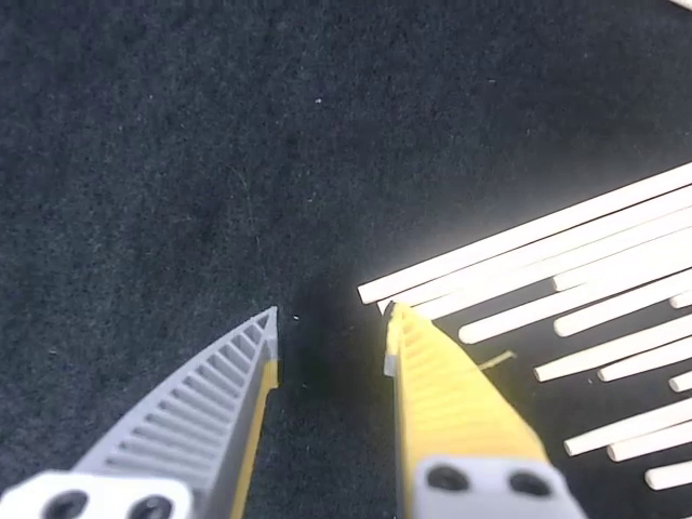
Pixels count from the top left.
what depth is pixel (448, 145) at
~5.7 in
Any idea how far pixel (390, 236) is from pixel (103, 223)?
~3.2 in
Estimate the camera's range to pixel (103, 223).
~5.4 in
I'd like the distance from the camera to pixel (669, 181).
~5.8 in
Is pixel (447, 322) in excess of 9 in from the lens? True or false?
false
Can you tell how far pixel (390, 236) is from the camera?
~5.6 in
Report the depth value at pixel (318, 462).
~5.7 in
Where along the depth axis is pixel (563, 154), counting from the camera?
~5.8 in
